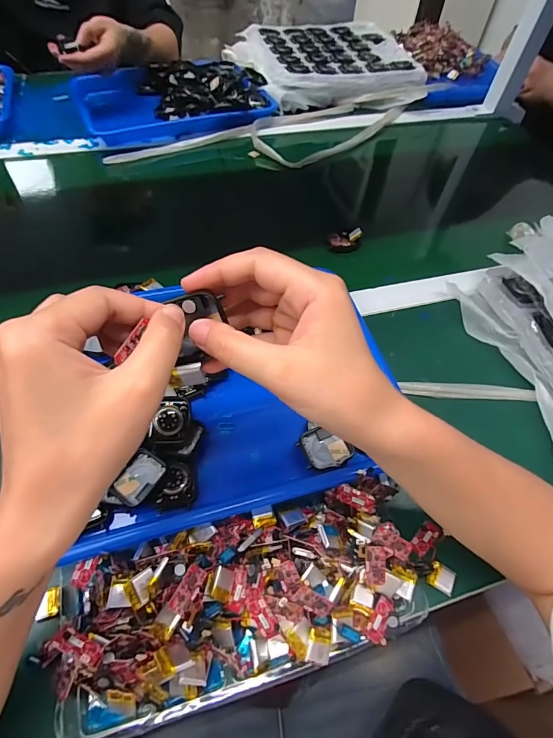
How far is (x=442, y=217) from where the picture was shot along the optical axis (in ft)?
3.089

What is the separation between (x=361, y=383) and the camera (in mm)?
191

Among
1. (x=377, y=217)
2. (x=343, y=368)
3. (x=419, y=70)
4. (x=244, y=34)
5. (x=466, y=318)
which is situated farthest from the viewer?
(x=377, y=217)

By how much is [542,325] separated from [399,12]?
1590 mm

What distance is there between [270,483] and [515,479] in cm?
18.0

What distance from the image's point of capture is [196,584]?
263 millimetres

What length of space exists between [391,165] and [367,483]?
1.677m

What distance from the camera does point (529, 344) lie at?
422mm

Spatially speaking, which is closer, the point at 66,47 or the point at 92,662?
the point at 92,662

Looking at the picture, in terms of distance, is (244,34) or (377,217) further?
(377,217)

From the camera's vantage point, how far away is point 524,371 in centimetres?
41.2

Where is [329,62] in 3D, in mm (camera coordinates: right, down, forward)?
(100, -579, 738)

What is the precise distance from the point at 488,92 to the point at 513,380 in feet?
2.139

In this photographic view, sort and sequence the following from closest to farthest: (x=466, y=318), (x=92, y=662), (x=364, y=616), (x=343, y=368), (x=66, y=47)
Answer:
(x=343, y=368)
(x=92, y=662)
(x=364, y=616)
(x=466, y=318)
(x=66, y=47)

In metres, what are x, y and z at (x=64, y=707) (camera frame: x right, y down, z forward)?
(-0.138, 0.220, 0.254)

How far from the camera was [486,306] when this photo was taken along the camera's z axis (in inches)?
18.56

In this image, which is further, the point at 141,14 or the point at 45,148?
the point at 141,14

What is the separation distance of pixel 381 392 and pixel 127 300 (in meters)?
0.134

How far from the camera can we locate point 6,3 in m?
0.780

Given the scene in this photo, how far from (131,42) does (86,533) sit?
0.791 meters

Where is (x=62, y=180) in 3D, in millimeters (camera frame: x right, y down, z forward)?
(-522, -458, 951)

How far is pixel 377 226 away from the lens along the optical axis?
179.7 cm

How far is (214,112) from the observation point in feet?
2.176
